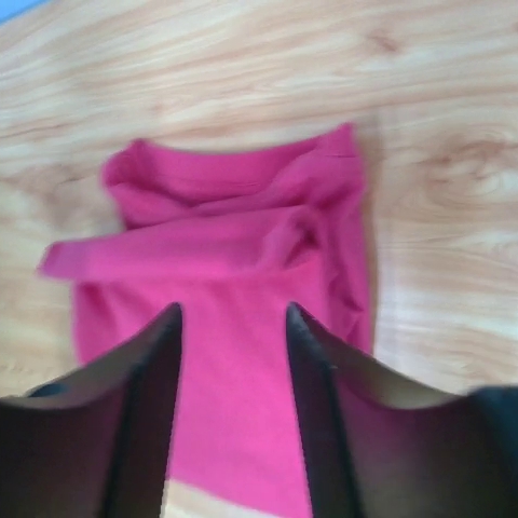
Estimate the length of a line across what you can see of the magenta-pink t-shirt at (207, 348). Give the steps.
Real span ≈ 21.6 cm
Edges: (200, 155), (213, 493)
Span in the image = √((213 − 200)² + (493 − 155)²) = 338 px
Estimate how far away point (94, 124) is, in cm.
31.8
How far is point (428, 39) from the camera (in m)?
0.194
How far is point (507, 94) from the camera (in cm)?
18.1
